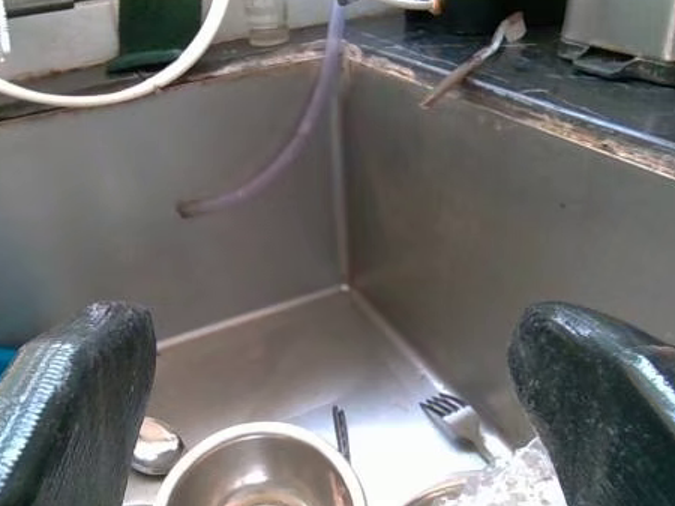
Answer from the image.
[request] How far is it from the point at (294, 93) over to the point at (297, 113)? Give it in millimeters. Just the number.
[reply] 17
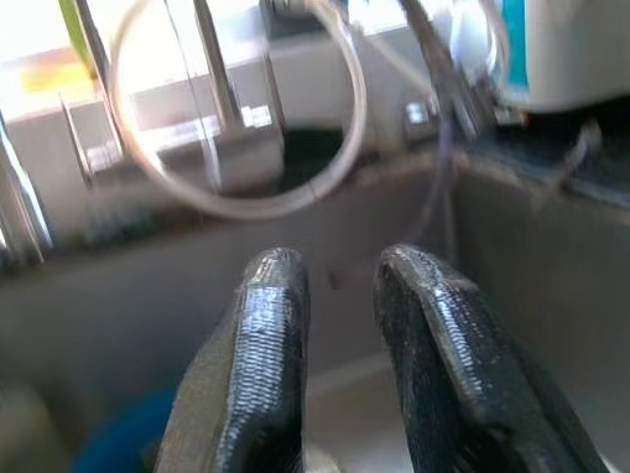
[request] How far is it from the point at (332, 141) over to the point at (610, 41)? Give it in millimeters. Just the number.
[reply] 261
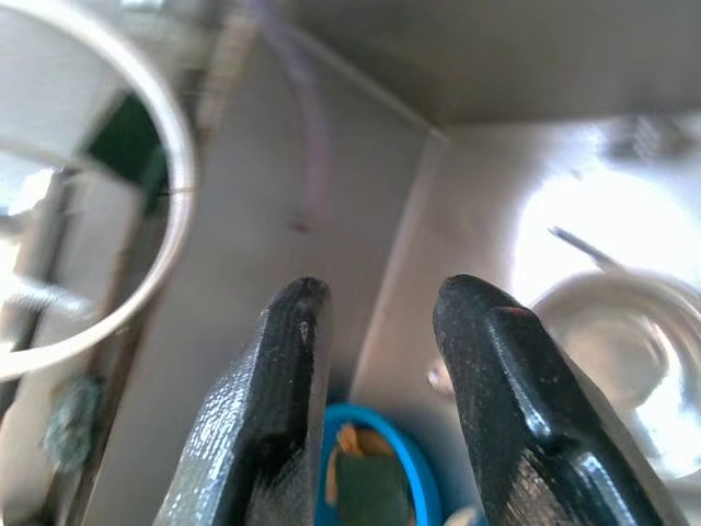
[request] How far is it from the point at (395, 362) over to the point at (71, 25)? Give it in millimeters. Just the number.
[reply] 364
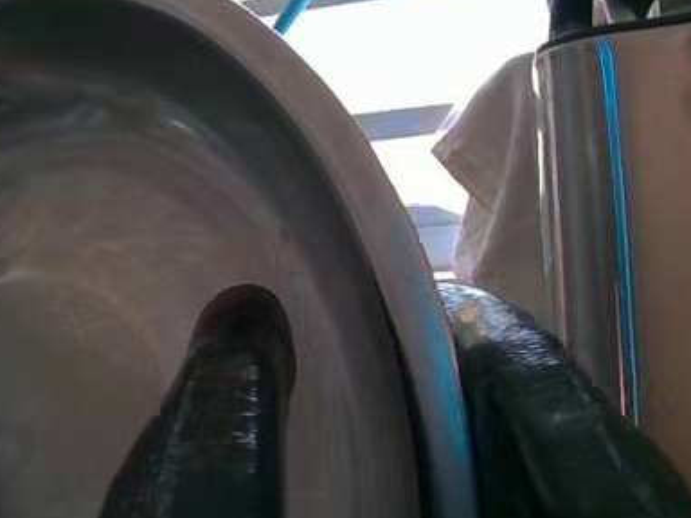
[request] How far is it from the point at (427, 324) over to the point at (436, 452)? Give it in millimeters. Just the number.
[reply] 13
